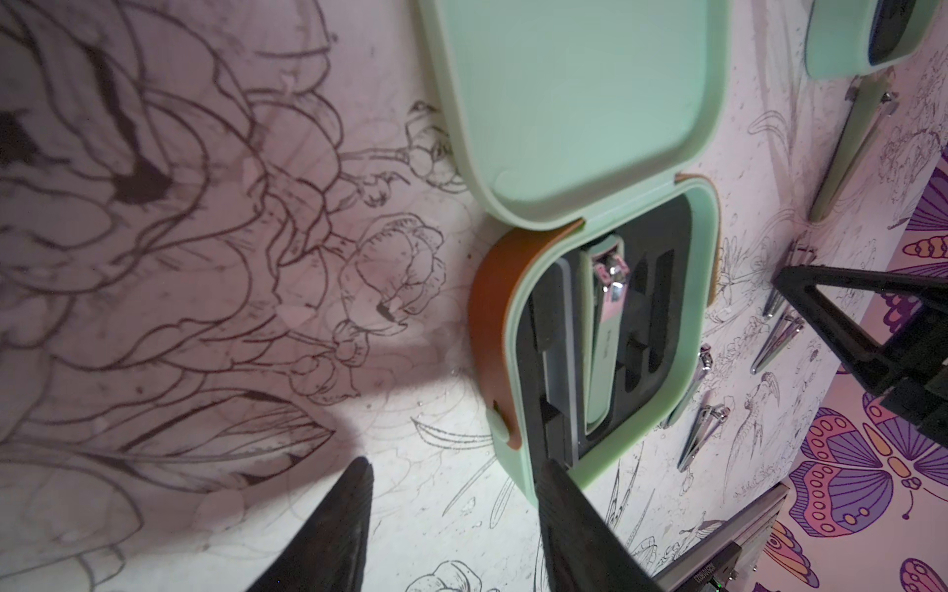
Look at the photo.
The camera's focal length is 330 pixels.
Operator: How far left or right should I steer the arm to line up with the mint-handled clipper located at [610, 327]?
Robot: Right: 5.5 centimeters.
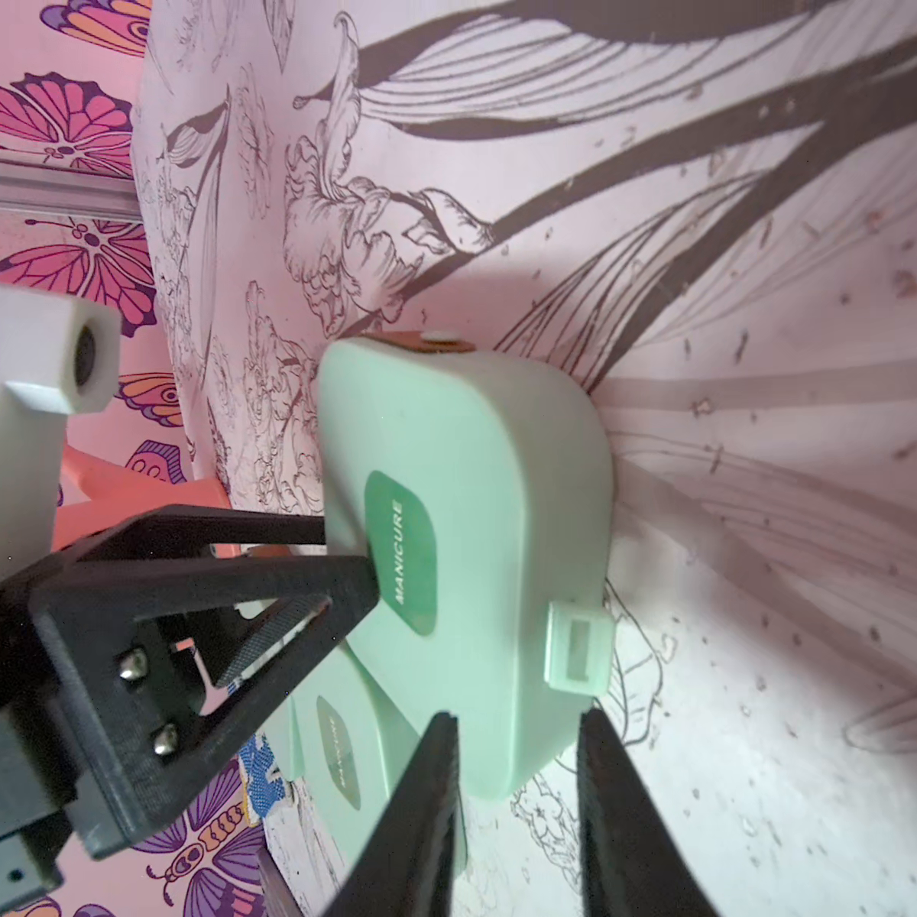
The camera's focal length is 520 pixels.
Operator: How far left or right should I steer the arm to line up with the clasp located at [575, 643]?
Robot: Right: 1.2 centimeters.
